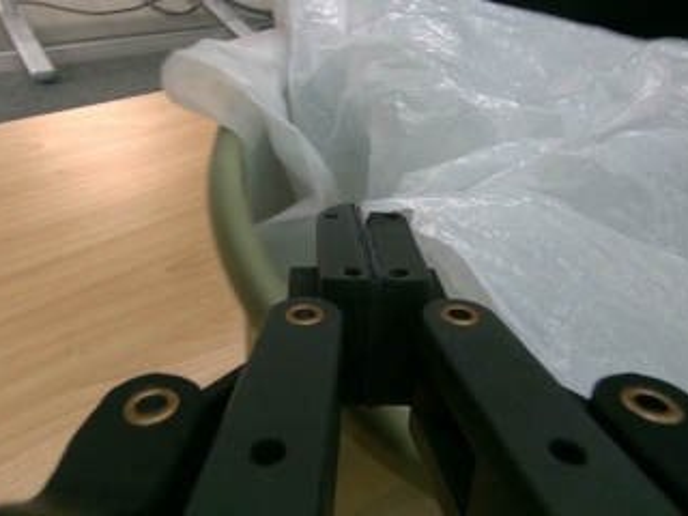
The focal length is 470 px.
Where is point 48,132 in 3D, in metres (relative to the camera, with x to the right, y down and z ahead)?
(-0.258, -0.110, 0.394)

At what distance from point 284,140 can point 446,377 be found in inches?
3.90

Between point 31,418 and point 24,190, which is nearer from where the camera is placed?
point 31,418

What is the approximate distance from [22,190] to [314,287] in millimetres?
357

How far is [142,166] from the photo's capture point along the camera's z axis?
0.396m

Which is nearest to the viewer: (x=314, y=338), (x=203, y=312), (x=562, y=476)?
(x=562, y=476)

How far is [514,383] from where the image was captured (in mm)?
63

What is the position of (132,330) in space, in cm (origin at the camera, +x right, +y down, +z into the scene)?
(-13.9, 4.7, 30.0)

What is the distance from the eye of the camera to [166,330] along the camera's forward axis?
0.306 meters

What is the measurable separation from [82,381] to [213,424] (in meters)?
0.254

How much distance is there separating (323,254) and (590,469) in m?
0.059

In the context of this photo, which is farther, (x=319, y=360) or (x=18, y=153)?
(x=18, y=153)

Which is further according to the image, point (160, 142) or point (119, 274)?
point (160, 142)

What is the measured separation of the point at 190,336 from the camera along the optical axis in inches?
12.10

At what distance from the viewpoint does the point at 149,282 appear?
1.068 ft

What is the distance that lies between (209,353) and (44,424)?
0.099 metres

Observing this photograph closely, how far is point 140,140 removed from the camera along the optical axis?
41.6 centimetres

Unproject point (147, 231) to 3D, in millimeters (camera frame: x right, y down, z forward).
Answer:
(-152, -21, 353)

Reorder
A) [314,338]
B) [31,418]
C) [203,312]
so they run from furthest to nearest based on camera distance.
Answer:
[203,312] → [31,418] → [314,338]

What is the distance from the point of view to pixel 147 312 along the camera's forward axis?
12.21 inches

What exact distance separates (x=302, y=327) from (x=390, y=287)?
0.068 feet

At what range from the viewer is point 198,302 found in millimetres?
326

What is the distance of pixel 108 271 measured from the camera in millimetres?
322
